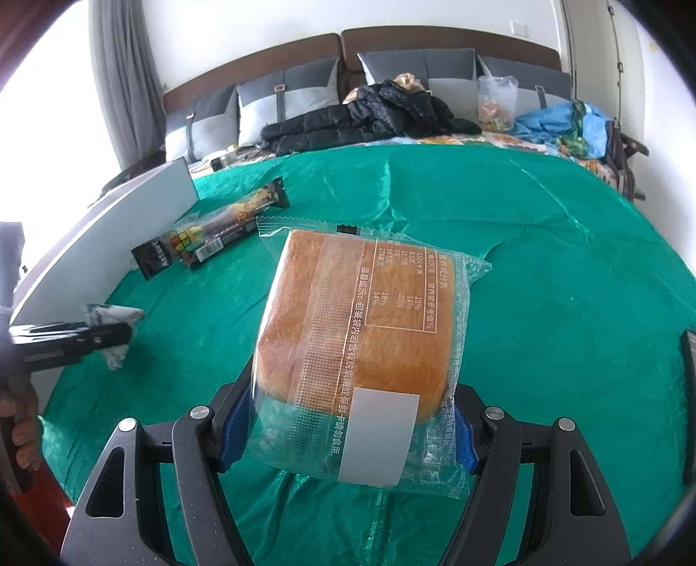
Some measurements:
> Under 200 cm from the camera, the black jacket located at <369, 116>? Format: JSON
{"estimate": true}
> how far point <242, 89> from the wrapped bread loaf located at <361, 331>
Report lengths in cm. Format: JSON
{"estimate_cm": 160.0}
> Which is farther out, point <179, 458> or the wrapped bread loaf located at <361, 331>? Format: JSON
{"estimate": "wrapped bread loaf located at <361, 331>"}
> What is the distance between point <349, 422> and the black jacket located at <369, 116>, measured point to point? Report lengths in cm. Format: JSON
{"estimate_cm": 104.3}
